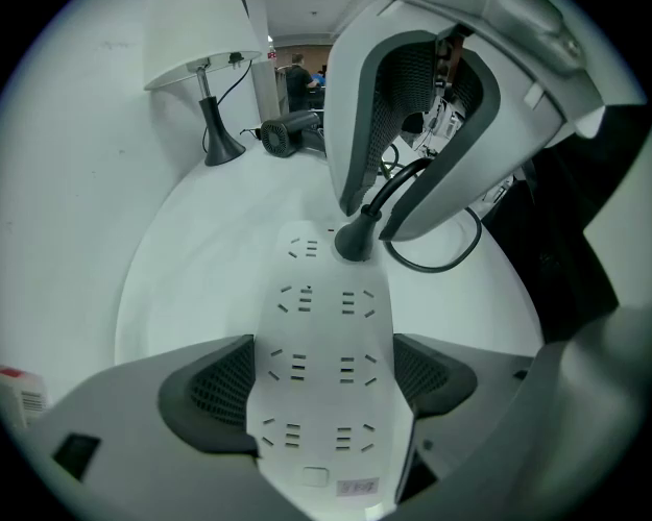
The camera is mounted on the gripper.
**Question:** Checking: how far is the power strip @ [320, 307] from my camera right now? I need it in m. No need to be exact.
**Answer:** ~0.10 m

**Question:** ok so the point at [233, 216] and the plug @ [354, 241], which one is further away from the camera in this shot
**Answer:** the point at [233, 216]

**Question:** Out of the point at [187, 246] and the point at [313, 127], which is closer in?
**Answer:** the point at [187, 246]

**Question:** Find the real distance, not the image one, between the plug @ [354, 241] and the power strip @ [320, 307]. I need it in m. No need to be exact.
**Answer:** ~0.05 m

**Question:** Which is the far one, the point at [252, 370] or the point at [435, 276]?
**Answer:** the point at [435, 276]

